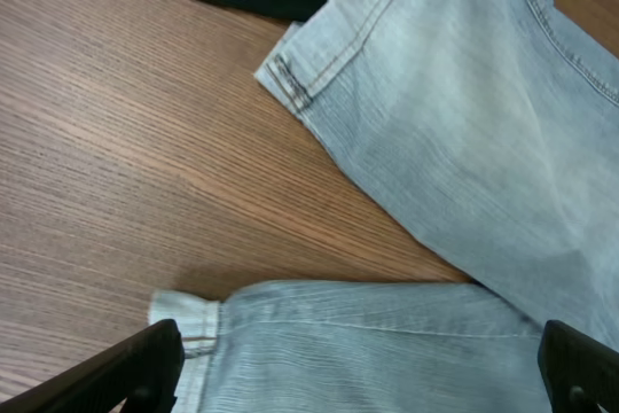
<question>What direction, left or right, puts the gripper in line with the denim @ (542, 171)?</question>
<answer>right</answer>
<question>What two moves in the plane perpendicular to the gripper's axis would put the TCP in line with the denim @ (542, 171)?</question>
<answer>141 mm to the right, 31 mm down</answer>
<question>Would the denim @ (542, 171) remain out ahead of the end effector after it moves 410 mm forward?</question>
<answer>Nope</answer>
